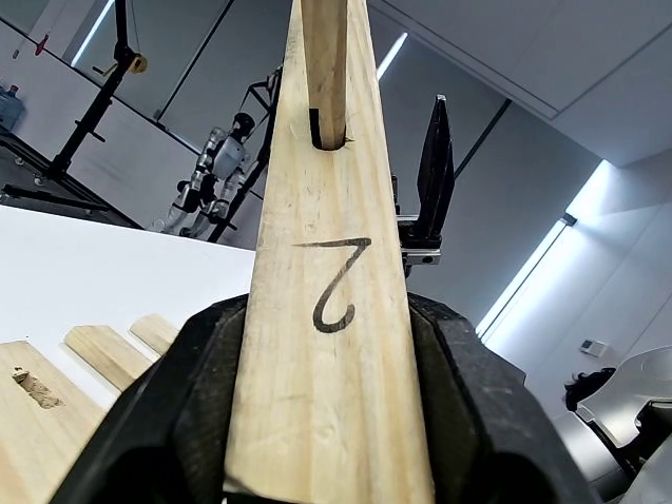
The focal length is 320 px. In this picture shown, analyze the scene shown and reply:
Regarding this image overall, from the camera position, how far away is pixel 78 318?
342 millimetres

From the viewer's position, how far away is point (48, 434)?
0.612 feet

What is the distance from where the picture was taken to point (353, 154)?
11.0 cm

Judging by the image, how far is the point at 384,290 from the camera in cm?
8.1

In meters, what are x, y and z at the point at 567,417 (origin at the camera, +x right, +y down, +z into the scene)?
(0.193, 0.138, 0.259)

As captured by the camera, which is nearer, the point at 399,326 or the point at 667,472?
the point at 399,326

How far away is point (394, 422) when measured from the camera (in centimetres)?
6.3

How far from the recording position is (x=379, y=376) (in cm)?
6.8

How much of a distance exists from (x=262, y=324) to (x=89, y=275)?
47.3cm

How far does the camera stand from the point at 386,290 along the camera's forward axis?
0.081 meters

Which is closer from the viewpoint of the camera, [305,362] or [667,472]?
[305,362]

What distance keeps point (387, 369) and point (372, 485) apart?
22mm

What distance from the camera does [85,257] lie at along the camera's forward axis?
469 millimetres

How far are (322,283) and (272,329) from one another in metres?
0.017

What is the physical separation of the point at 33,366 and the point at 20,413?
0.160 ft

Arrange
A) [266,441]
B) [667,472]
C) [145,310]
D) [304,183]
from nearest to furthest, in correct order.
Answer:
[266,441]
[304,183]
[667,472]
[145,310]

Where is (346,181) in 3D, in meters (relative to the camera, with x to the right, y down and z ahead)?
(0.003, -0.022, 0.104)

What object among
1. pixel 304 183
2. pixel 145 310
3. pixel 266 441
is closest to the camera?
pixel 266 441

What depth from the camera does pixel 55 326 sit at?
31.2cm

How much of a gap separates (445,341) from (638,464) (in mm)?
278

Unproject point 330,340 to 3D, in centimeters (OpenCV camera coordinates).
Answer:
(-0.1, 2.1, 7.3)

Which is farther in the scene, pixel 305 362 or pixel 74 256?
pixel 74 256
